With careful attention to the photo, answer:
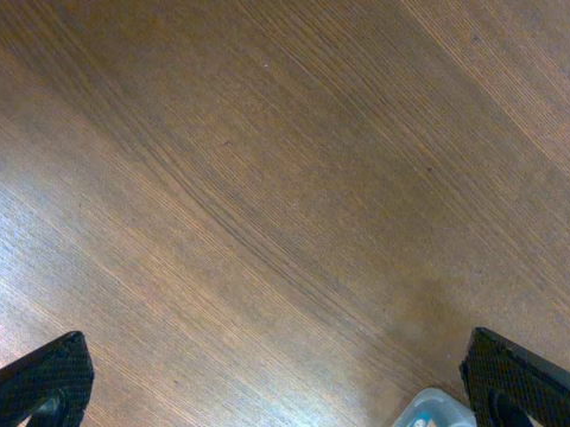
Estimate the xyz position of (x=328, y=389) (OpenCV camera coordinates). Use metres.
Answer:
(0.045, 0.184, 0.402)

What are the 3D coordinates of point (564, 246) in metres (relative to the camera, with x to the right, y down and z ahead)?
(0.291, 0.034, 0.401)

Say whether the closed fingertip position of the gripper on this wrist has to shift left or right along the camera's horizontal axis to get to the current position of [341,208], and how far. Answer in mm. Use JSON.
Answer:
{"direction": "right", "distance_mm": 57}

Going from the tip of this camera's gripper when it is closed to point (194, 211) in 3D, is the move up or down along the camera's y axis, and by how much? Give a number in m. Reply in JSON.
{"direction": "up", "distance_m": 0.036}

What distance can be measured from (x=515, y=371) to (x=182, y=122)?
34.1cm

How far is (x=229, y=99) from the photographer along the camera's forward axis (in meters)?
0.36

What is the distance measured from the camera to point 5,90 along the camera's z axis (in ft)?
1.15

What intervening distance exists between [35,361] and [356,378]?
0.38 metres

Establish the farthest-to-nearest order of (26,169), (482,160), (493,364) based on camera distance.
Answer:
(482,160) > (26,169) > (493,364)

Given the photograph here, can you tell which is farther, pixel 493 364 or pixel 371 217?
pixel 371 217

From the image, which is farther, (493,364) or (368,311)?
(368,311)

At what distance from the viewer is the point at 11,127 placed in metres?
0.35

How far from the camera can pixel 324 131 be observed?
37.1 cm

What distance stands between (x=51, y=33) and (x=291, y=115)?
0.23m

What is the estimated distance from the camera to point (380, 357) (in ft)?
1.32

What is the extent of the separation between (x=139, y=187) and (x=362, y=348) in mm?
276

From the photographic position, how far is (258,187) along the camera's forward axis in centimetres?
37.3

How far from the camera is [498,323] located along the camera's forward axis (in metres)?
0.41

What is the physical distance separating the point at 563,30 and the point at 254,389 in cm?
47.2

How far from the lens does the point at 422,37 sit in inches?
14.47

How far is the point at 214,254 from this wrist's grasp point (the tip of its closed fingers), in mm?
291

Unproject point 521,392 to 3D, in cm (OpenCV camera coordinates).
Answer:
(4.6, 3.5, 7.4)

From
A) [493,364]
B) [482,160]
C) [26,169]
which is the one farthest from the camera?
[482,160]

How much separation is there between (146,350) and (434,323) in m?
0.29

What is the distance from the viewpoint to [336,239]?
1.259ft

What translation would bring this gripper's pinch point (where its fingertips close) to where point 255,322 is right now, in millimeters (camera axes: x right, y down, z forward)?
(-28, 76, 293)

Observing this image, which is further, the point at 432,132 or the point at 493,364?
the point at 432,132
